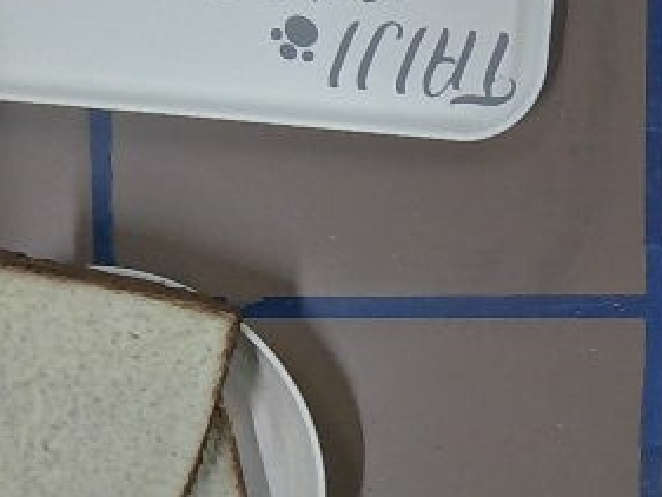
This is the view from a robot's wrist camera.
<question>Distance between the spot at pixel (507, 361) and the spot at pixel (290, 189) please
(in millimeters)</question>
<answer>Approximately 121 millimeters.</answer>
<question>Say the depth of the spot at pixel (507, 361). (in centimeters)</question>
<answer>Approximately 47.3 centimeters.</answer>
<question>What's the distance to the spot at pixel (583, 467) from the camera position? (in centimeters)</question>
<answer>Approximately 47.1 centimeters.</answer>
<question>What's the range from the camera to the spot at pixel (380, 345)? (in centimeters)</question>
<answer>Approximately 48.3 centimeters.</answer>
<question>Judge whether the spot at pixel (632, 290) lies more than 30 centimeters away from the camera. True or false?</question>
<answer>True.</answer>
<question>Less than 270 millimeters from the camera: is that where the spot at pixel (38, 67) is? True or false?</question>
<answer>False.</answer>
